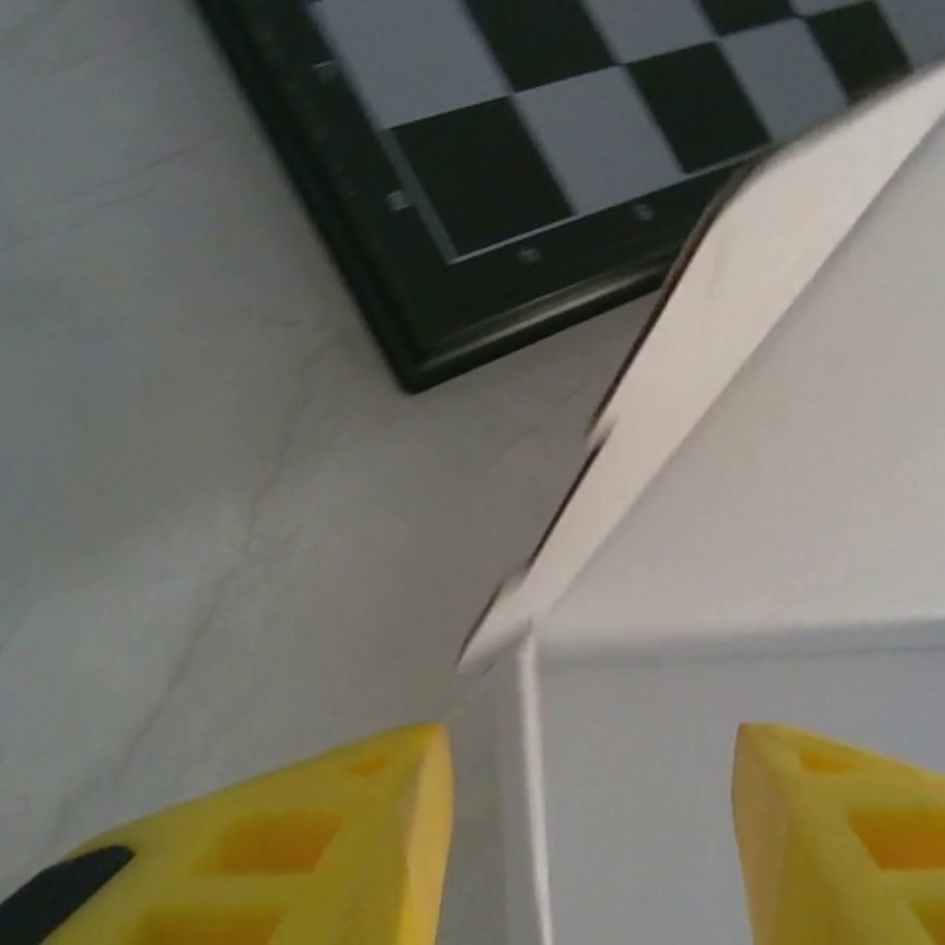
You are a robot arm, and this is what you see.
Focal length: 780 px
gap fingertips the checkered chessboard at <530, 117> = 7.4 inches
